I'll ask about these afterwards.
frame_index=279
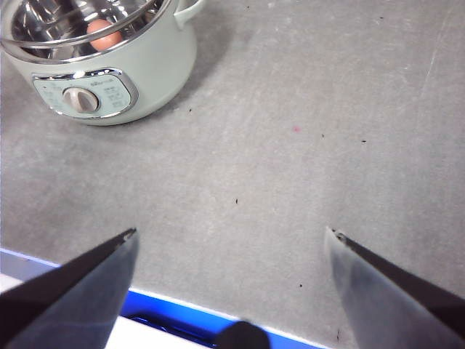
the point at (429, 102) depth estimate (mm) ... 445
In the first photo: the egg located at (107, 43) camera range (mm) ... 362
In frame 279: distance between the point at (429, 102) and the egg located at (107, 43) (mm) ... 414
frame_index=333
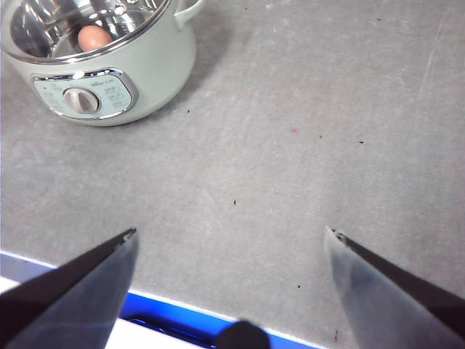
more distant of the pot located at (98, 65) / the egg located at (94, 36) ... egg
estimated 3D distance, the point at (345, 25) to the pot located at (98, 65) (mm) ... 388
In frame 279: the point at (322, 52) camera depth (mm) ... 508
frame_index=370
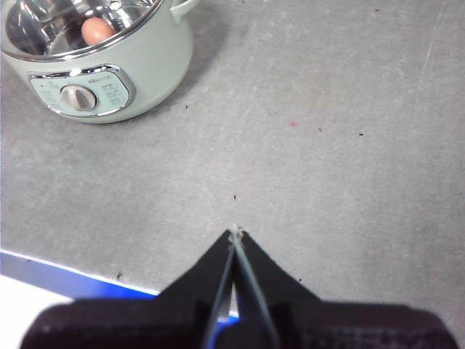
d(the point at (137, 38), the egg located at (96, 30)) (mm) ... 121
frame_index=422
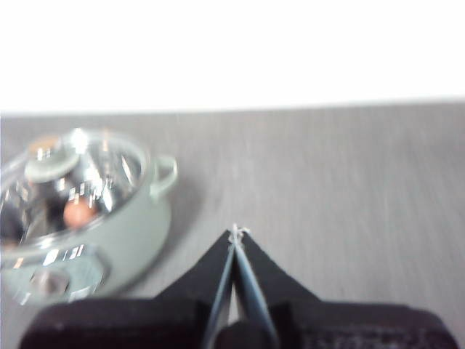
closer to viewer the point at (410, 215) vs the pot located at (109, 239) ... pot located at (109, 239)
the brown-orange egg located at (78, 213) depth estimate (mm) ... 477
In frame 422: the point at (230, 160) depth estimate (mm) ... 671
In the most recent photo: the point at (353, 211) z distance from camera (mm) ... 525
